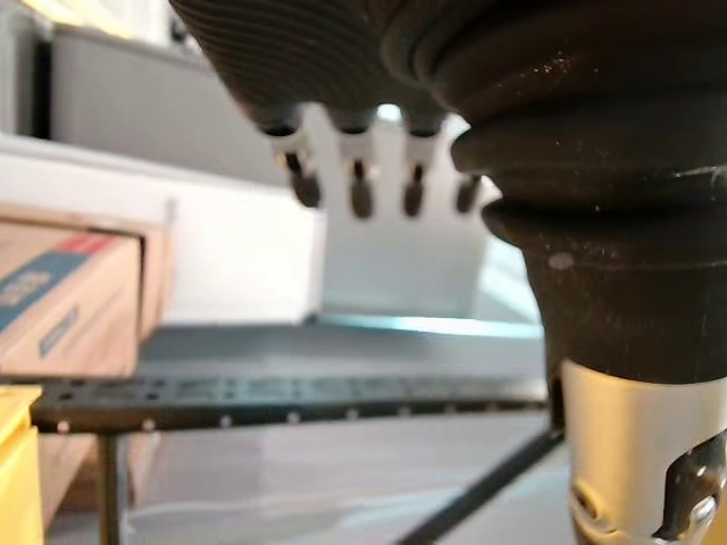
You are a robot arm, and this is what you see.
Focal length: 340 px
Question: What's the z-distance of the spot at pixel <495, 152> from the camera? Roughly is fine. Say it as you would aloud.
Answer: Sixty-nine millimetres.

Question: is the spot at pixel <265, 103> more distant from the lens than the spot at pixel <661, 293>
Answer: Yes.

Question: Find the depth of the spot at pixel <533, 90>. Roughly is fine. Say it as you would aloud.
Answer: Sixty millimetres.

